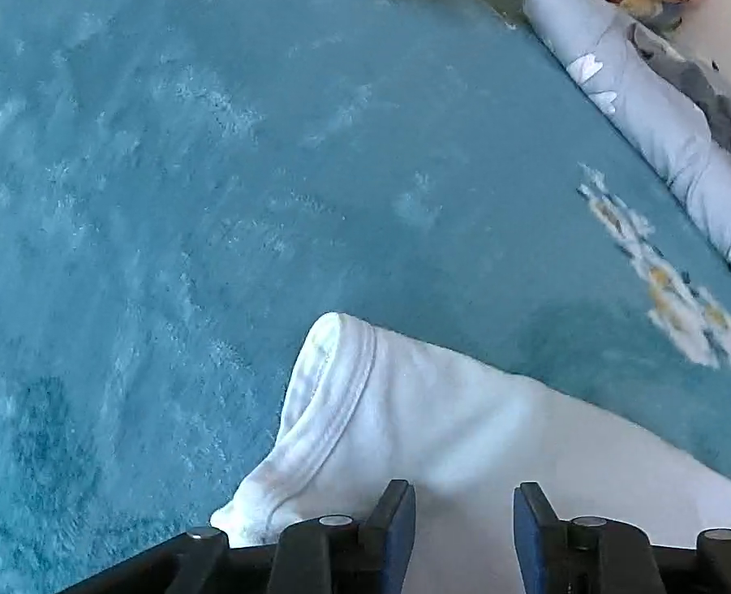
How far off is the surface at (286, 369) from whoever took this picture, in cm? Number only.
19.2
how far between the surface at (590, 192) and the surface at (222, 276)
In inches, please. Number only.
13.1
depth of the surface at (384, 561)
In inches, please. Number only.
4.0
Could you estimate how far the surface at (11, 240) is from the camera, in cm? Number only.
16.1
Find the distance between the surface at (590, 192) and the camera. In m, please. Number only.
0.438
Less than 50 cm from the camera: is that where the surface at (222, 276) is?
yes
